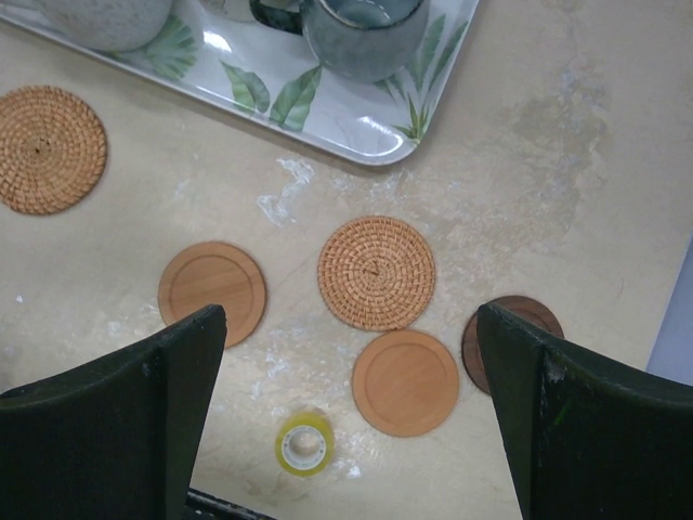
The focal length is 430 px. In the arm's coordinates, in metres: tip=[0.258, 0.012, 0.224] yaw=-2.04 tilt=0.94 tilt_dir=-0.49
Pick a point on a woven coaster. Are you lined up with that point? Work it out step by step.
Woven coaster: at (51, 132)
Spot straight below the gripper: (345, 296)
Gap right in the picture ≈ -0.246 m
Gap up in the picture ≈ 0.139 m
Picture right, in the arm's axes = (cos(yaw), sin(yaw)) = (cos(-2.04), sin(-2.04)) = (-0.452, -0.892)
Picture up, in the arm's axes = (-sin(yaw), cos(yaw)) = (0.892, -0.452)
Move = gap right × picture right + gap up × picture up = -0.246 × (-0.452, -0.892) + 0.139 × (0.892, -0.452) = (0.235, 0.157) m
Goal = tip + move = (0.258, 0.012) + (0.235, 0.157) = (0.493, 0.169) m
Distance to move = √(0.235² + 0.157²) = 0.283 m
Lined up (within 0.02 m)? 0.283 ≥ 0.02, so no
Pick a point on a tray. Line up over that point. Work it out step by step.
Tray: at (253, 70)
Spot straight below the gripper: (345, 296)
Gap right in the picture ≈ -0.077 m
Gap up in the picture ≈ 0.191 m
Picture right, in the arm's axes = (cos(yaw), sin(yaw)) = (cos(-2.04), sin(-2.04)) = (-0.452, -0.892)
Picture up, in the arm's axes = (-sin(yaw), cos(yaw)) = (0.892, -0.452)
Move = gap right × picture right + gap up × picture up = -0.077 × (-0.452, -0.892) + 0.191 × (0.892, -0.452) = (0.205, -0.018) m
Goal = tip + move = (0.258, 0.012) + (0.205, -0.018) = (0.463, -0.006) m
Distance to move = √(0.205² + (-0.018)²) = 0.206 m
Already lined up (within 0.02 m)? 0.206 ≥ 0.02, so no
